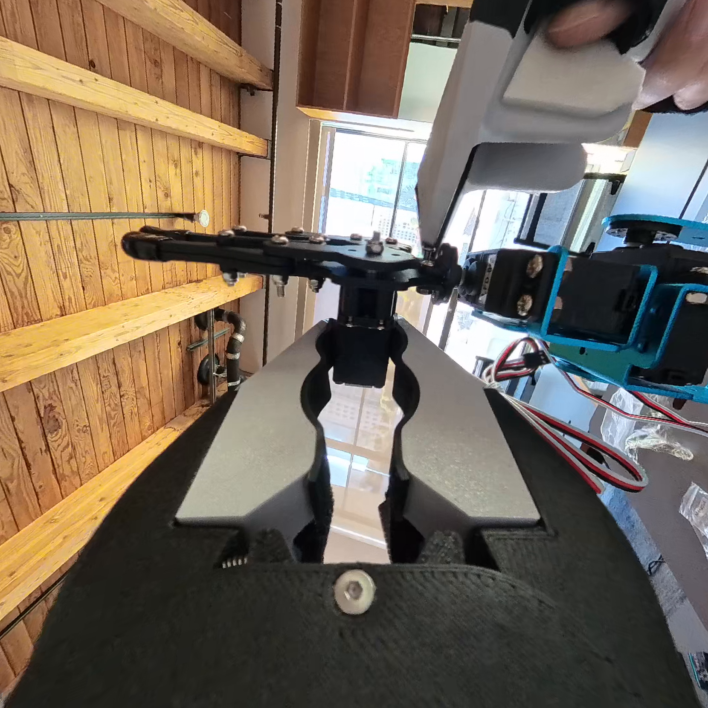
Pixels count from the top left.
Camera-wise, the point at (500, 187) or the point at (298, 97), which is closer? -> the point at (500, 187)
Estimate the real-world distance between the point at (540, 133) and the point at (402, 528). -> 188 millimeters
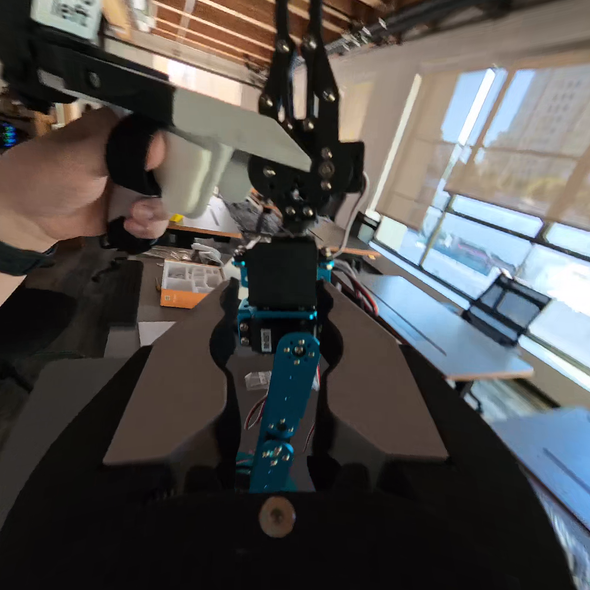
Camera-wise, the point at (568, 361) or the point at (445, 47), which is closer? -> the point at (568, 361)
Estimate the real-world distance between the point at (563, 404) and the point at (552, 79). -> 3093 millimeters
